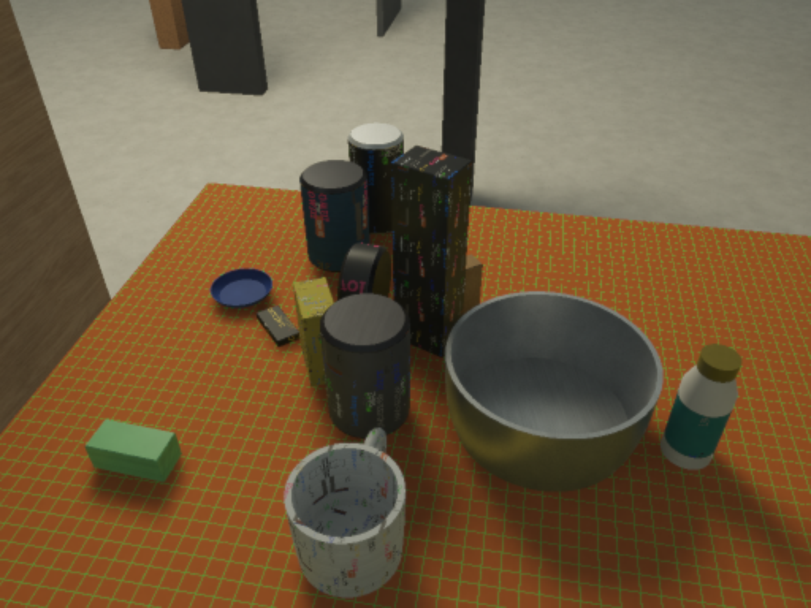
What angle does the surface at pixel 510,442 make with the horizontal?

88 deg

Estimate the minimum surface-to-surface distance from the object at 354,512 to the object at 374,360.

29 mm

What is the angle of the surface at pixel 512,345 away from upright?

12 deg

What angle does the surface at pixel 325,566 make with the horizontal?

88 deg

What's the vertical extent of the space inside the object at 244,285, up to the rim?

10 mm

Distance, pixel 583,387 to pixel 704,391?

133 mm

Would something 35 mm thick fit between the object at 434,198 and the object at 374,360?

yes

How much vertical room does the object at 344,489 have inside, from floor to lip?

67 mm

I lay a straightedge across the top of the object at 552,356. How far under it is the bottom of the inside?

73 mm

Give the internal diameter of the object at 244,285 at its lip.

66 mm

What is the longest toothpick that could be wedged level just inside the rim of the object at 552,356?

169 mm

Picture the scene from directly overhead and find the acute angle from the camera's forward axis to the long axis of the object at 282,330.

33 deg

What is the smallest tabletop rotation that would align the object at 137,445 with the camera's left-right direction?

14 deg

